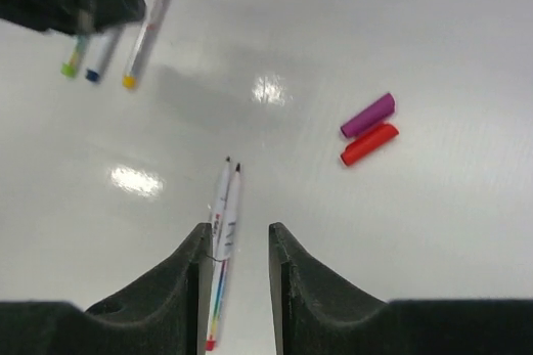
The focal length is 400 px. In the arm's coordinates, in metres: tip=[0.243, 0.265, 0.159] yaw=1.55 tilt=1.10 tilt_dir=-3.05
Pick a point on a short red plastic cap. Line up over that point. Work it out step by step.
Short red plastic cap: pixel (373, 139)
Where the gripper would land: (282, 248)
Gap right in the image ≈ 0.066 m
Gap up in the image ≈ 0.074 m
Image right, in the arm's axes = (cos(yaw), sin(yaw)) = (cos(1.55), sin(1.55)) = (0.021, 1.000)
Image up, in the arm's axes = (-sin(yaw), cos(yaw)) = (-1.000, 0.021)
Move = gap right · image right + gap up · image up = 0.066 · (0.021, 1.000) + 0.074 · (-1.000, 0.021) = (-0.073, 0.068) m
New position = tip + move = (0.243, 0.265) + (-0.073, 0.068) = (0.170, 0.333) m
Length of the move = √((-0.073)² + 0.068²) = 0.100 m
Lined up to begin with (within 0.02 m)? 0.100 ≥ 0.02, so no
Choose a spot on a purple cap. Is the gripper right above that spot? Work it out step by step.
Purple cap: pixel (383, 106)
Where the gripper would land: (282, 248)
Gap right in the image ≈ 0.074 m
Gap up in the image ≈ 0.098 m
Image right, in the arm's axes = (cos(yaw), sin(yaw)) = (cos(1.55), sin(1.55)) = (0.021, 1.000)
Image up, in the arm's axes = (-sin(yaw), cos(yaw)) = (-1.000, 0.021)
Move = gap right · image right + gap up · image up = 0.074 · (0.021, 1.000) + 0.098 · (-1.000, 0.021) = (-0.096, 0.076) m
New position = tip + move = (0.243, 0.265) + (-0.096, 0.076) = (0.147, 0.341) m
Length of the move = √((-0.096)² + 0.076²) = 0.122 m
Lined up (within 0.02 m)? 0.122 ≥ 0.02, so no
